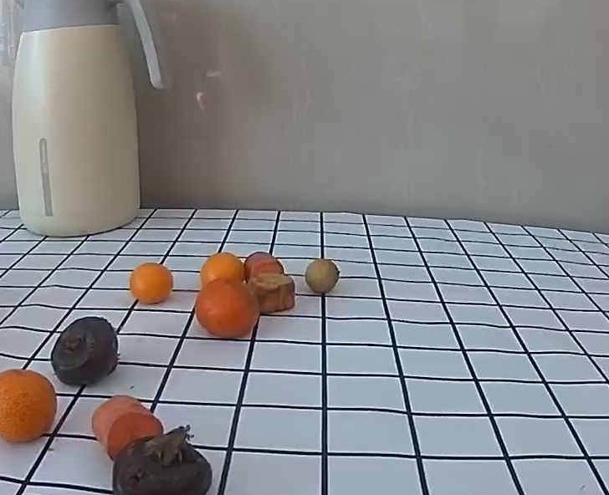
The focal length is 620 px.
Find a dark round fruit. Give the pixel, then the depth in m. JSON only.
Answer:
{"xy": [84, 351], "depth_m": 0.342}

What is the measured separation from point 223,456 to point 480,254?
39.4 centimetres

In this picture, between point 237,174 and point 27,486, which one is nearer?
point 27,486

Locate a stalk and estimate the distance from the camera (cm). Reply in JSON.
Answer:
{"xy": [161, 473], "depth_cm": 24.8}

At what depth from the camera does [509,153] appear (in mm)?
715

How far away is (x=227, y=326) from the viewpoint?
40.4cm

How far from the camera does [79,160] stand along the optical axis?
0.592m

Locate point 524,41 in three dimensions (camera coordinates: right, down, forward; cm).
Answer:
(25.7, -24.8, 67.6)

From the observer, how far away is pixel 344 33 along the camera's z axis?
0.684 meters

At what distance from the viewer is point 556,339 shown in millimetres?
436

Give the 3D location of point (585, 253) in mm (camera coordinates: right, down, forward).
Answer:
(309, -3, 640)

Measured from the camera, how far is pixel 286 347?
0.406 meters

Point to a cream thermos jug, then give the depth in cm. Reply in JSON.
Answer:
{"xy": [76, 109], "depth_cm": 57.9}

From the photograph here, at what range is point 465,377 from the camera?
376mm

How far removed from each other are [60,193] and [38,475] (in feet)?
1.263

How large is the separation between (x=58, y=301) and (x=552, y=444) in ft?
1.214

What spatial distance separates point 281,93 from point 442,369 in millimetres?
422

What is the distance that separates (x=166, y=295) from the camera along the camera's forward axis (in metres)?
0.464

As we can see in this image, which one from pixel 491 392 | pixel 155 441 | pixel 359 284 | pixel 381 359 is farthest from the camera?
pixel 359 284

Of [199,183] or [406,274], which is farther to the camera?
[199,183]
